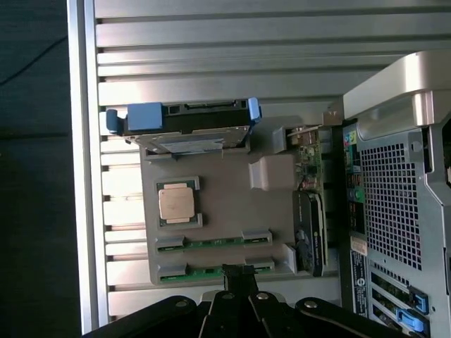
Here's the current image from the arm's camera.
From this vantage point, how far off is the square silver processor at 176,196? 34.8 cm, roughly.
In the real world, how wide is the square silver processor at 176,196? About 4.3 cm.
